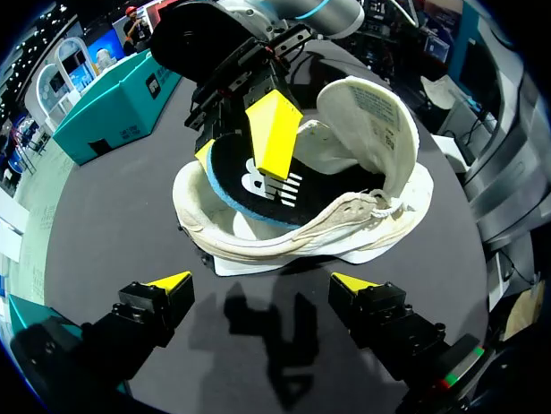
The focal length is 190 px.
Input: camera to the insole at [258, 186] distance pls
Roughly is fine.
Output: 11cm
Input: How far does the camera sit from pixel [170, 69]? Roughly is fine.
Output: 11cm
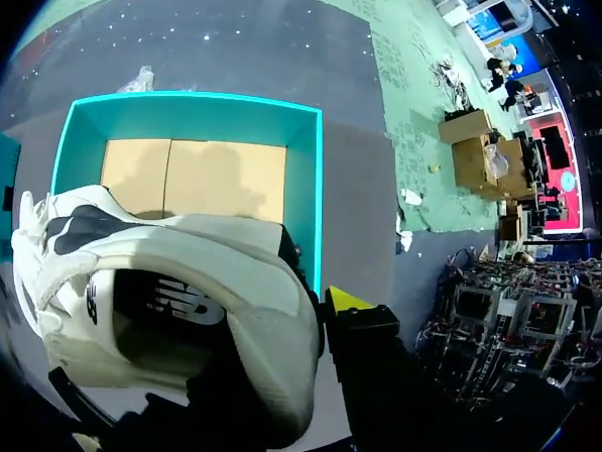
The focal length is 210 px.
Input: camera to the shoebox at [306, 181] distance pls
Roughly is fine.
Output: 28cm
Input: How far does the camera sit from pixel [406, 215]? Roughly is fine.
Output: 149cm
